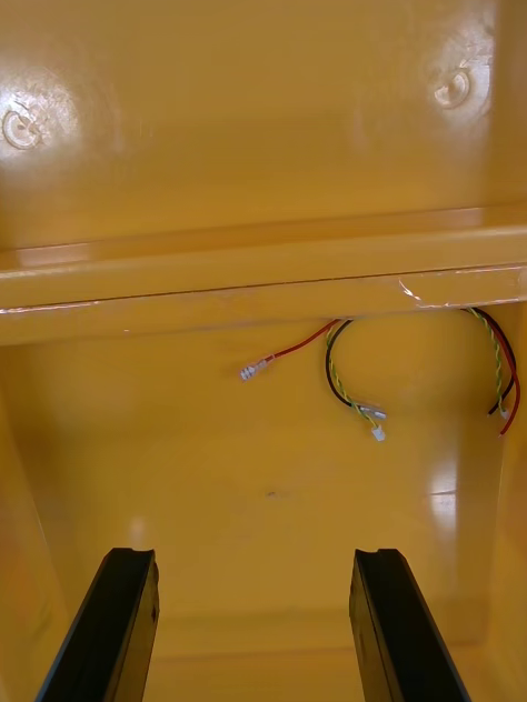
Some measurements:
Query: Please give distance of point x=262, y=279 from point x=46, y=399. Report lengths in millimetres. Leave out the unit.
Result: 163
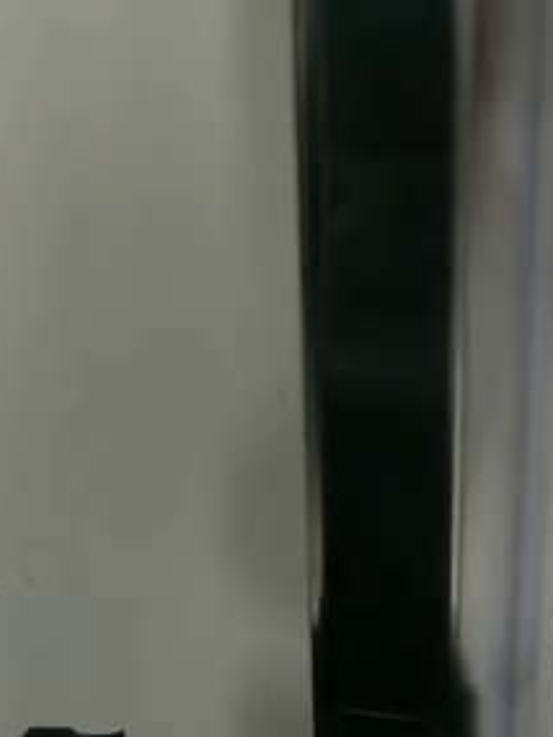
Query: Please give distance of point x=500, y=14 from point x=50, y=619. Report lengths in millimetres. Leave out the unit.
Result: 90
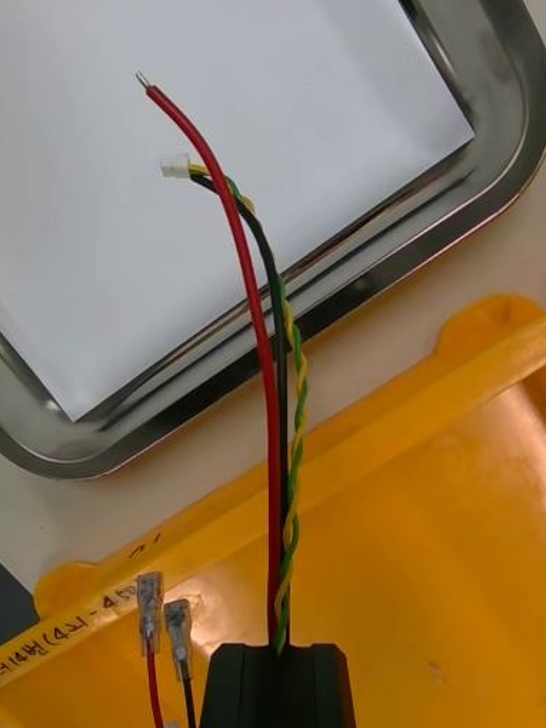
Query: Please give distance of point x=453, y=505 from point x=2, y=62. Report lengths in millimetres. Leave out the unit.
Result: 273
